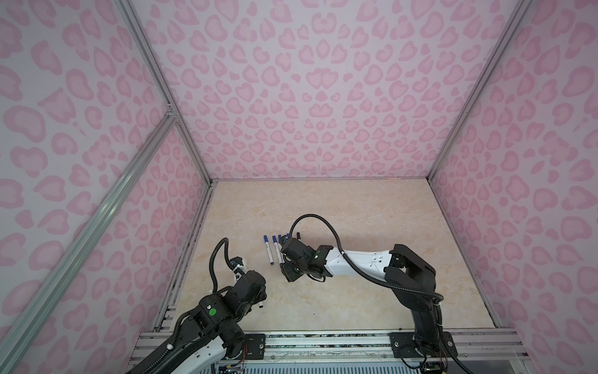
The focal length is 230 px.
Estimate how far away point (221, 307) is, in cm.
53.5
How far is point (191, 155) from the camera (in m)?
1.102
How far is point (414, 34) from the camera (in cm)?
78.3
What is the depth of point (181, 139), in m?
1.032
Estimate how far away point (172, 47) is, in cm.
79.8
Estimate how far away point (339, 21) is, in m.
0.758
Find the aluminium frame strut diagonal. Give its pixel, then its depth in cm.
(170, 119), 90.1 cm
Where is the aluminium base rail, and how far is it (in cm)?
(354, 349), 74.5 cm
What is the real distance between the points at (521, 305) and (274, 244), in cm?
87.9
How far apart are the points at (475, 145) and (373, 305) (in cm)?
75.9
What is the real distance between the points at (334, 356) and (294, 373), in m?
0.134
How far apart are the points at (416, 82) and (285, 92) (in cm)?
50.8
